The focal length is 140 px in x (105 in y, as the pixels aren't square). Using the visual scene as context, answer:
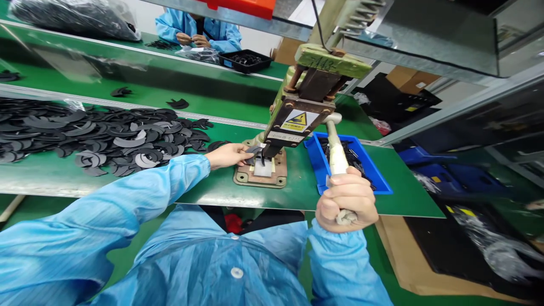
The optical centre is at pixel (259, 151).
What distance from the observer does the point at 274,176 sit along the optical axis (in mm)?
416

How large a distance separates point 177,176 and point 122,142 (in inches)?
12.08

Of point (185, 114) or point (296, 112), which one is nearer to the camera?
point (296, 112)

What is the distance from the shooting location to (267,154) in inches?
14.30

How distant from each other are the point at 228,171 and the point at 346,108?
112.9cm

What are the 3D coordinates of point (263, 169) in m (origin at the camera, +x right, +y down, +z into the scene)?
(0.012, 0.070, 0.399)

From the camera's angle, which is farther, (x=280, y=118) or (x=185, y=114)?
(x=185, y=114)

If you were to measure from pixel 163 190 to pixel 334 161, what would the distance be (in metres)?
0.311

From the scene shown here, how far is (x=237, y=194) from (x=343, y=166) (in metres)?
0.296

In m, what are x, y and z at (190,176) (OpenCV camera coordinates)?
(-0.144, 0.070, 0.286)

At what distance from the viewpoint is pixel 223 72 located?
2.802ft

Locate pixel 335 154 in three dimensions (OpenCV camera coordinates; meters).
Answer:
(0.135, 0.006, 0.240)

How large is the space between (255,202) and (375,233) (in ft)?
6.347

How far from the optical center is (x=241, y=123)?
583 mm

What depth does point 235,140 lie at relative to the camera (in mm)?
535

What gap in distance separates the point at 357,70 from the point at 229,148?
0.965 ft

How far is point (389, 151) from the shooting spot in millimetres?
803

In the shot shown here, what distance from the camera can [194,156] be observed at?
0.978 feet

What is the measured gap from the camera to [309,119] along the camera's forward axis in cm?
22.3

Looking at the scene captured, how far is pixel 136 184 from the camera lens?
0.232 m
